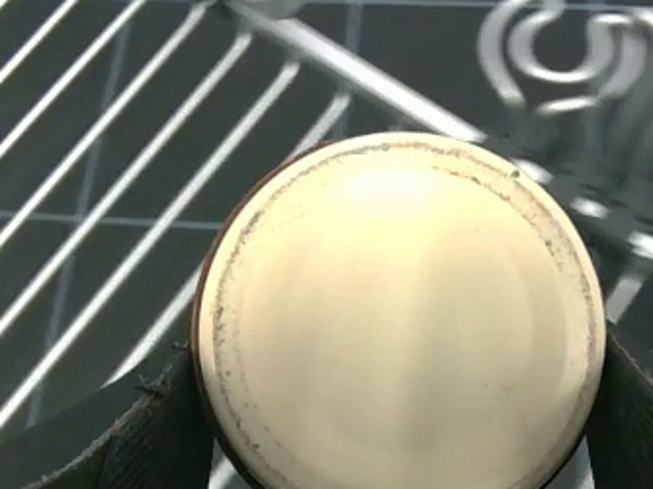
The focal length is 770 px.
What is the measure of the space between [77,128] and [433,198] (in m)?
0.253

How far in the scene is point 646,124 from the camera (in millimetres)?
214

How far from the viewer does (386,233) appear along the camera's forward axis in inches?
4.92

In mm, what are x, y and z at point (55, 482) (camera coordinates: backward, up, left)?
(-82, -24, 28)

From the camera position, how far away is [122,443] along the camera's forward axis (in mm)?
99

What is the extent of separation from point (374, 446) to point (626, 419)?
40 mm

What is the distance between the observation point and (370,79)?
0.808ft

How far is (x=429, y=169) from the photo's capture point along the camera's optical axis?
12.7 centimetres

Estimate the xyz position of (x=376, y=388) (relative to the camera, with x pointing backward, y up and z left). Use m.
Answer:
(-0.121, -0.023, -0.008)

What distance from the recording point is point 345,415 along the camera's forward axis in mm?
120

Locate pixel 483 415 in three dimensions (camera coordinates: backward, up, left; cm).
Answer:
(-11.9, -2.7, -2.5)

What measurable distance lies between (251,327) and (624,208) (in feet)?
0.449

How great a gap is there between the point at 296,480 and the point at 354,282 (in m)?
0.032

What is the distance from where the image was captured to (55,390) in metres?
0.304

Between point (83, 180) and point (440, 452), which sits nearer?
point (440, 452)

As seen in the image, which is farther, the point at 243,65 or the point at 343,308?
the point at 243,65

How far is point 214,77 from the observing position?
33.6 centimetres

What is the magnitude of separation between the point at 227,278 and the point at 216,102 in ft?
0.721

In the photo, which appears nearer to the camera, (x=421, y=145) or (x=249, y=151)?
(x=421, y=145)

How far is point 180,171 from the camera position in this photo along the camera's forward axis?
1.072 ft

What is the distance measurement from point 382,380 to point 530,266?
30 mm
